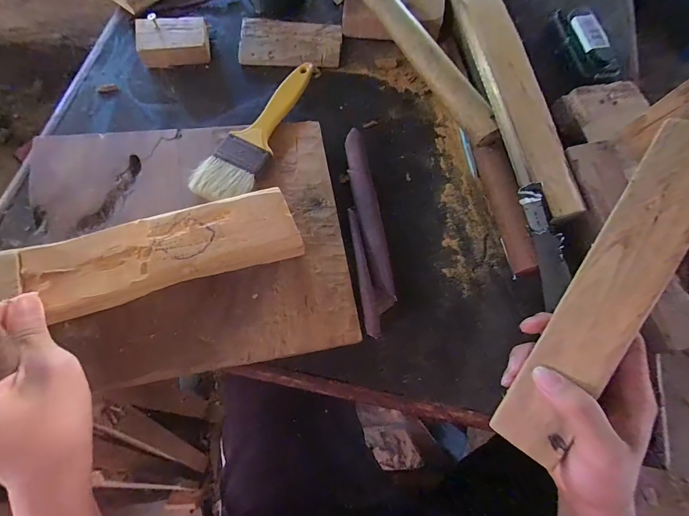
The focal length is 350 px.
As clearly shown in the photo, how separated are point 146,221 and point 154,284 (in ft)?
0.155

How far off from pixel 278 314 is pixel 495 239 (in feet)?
0.701

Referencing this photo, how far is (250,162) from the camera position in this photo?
312mm

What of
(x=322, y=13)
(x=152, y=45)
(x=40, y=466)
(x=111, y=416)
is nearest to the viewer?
(x=40, y=466)

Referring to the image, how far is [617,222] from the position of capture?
23.4 centimetres

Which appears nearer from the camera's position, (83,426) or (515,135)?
(83,426)

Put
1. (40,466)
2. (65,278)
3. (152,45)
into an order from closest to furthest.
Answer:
(40,466), (65,278), (152,45)

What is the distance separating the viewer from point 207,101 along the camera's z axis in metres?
0.381

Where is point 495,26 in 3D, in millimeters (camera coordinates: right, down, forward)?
(155, -238, 360)

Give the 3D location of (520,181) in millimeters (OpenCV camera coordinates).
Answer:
(154, -67, 305)

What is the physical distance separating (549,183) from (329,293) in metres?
0.217

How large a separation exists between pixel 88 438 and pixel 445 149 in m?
0.384

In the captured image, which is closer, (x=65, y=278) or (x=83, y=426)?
(x=83, y=426)

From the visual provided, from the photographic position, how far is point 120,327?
0.907 ft

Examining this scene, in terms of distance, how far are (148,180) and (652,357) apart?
474mm

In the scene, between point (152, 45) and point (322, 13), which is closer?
point (152, 45)

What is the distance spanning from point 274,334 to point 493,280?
0.673ft

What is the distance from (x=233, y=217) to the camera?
0.870 ft

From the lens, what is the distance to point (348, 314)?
28.7cm

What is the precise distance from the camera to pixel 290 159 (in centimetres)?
32.8

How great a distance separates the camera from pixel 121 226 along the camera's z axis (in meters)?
0.256

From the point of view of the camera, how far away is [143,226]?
0.845 ft

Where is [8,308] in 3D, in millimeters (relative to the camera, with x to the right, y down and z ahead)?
(-211, 31, 219)
